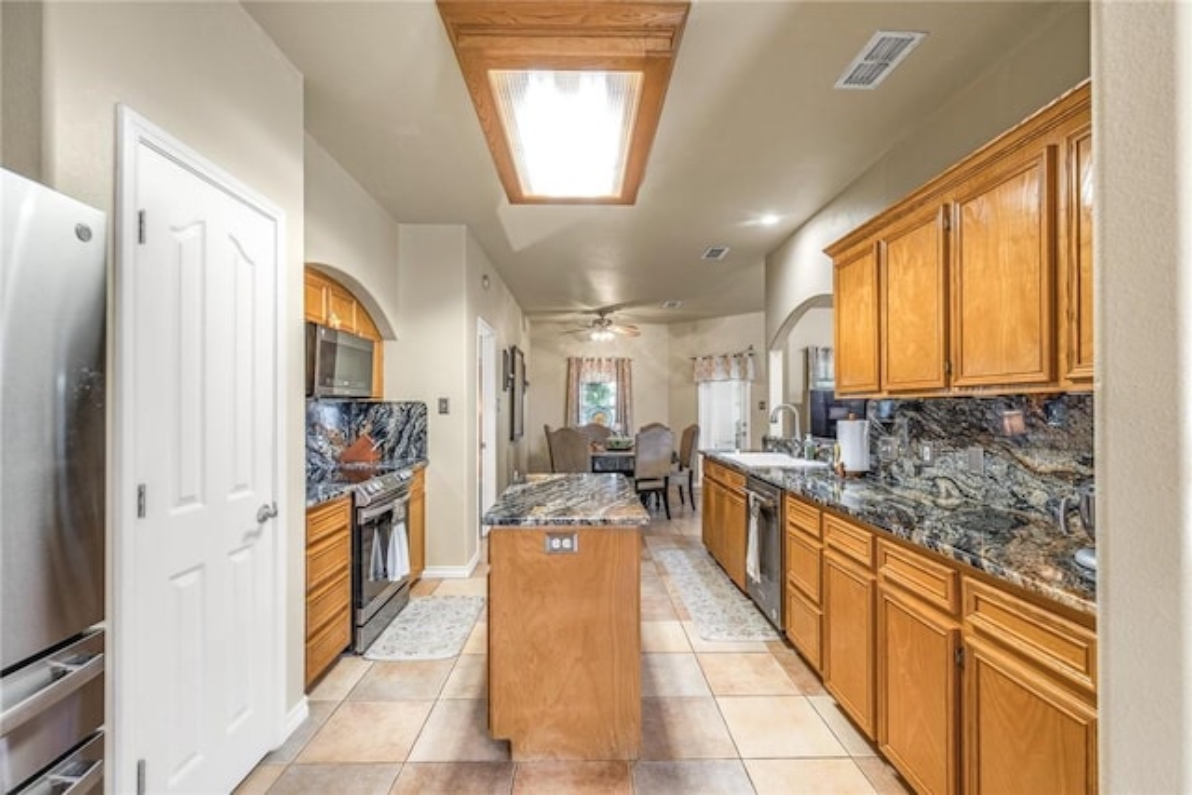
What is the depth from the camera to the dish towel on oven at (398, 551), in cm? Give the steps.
Edge pixels: (395, 523), (399, 580)
Real size across the view ~ 32.7 cm
Size in pixels = sqrt((399 - 395)**2 + (580 - 523)**2) = 57 px
Focal length ~ 540 px
Distance = focal length * real size / size in pixels = 540 * 32.7 / 57 = 309.8 cm
